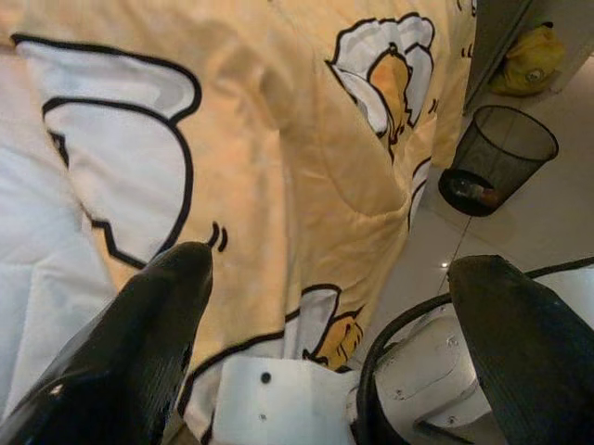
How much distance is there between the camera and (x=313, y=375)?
0.772 ft

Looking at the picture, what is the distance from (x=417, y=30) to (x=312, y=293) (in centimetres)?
38.2

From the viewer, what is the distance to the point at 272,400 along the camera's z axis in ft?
0.733

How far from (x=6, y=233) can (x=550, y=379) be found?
259mm

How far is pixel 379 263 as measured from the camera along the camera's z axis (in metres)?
0.473

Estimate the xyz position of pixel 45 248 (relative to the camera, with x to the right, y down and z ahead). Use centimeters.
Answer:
(-14.8, 1.4, 21.8)

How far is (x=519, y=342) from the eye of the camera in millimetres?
73

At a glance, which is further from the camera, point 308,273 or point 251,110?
point 308,273

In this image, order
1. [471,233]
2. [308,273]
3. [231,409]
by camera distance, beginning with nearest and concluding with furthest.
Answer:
1. [231,409]
2. [308,273]
3. [471,233]

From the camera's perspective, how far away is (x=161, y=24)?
276 mm

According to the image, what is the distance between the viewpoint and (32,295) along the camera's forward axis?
0.207 metres

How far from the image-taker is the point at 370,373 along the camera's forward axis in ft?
0.779

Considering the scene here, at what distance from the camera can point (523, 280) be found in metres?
0.081

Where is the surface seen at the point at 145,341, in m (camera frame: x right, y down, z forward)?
(-0.026, 0.020, 0.064)

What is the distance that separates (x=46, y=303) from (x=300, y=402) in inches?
6.15

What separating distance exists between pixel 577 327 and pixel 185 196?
0.238 meters

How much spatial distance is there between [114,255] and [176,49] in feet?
0.515

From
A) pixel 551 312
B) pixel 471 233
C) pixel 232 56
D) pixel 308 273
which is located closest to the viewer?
pixel 551 312

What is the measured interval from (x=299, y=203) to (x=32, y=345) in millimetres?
223

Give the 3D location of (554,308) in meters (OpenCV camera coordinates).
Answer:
(0.048, 0.016, 0.071)

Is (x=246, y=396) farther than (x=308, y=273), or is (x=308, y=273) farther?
(x=308, y=273)

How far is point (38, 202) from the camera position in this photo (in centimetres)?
22.7

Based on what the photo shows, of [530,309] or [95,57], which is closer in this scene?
[530,309]
